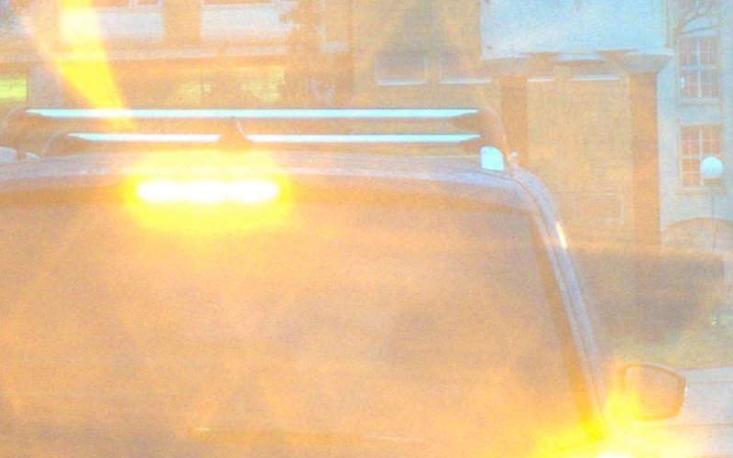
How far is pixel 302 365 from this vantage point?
5.55m

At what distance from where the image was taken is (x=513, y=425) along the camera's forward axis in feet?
18.2

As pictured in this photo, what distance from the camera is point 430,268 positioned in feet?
18.2

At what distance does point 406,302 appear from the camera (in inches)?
219

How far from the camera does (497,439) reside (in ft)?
18.2

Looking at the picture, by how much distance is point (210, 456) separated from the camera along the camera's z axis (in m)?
5.57

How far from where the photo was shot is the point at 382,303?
5.57m

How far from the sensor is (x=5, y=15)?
13.7 m

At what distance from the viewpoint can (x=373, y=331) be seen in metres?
5.53
